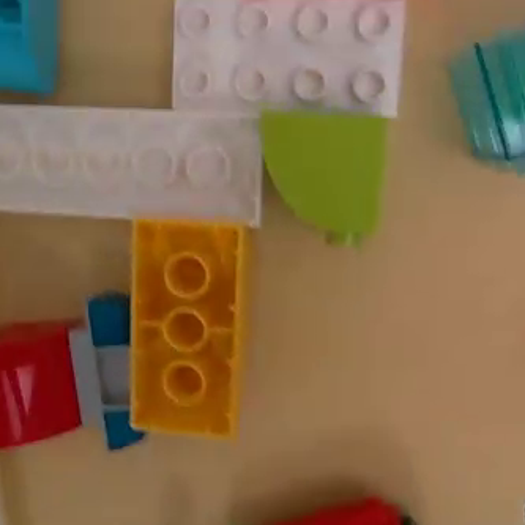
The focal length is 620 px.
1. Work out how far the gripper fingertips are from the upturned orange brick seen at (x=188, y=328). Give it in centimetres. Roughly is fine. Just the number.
9
